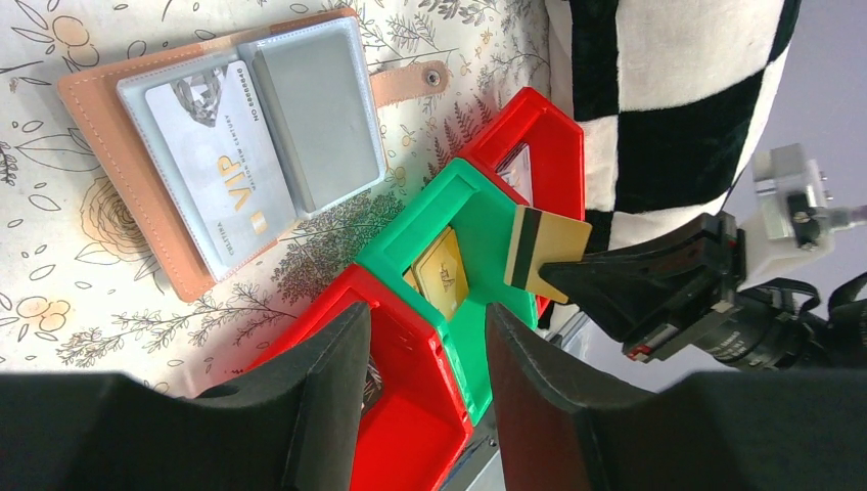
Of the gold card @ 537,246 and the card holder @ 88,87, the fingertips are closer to the card holder.
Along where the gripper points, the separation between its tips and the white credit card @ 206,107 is 4 inches.
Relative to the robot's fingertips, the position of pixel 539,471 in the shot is lower.
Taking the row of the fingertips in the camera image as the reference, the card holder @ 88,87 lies above it.
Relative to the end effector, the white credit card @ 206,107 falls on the left.
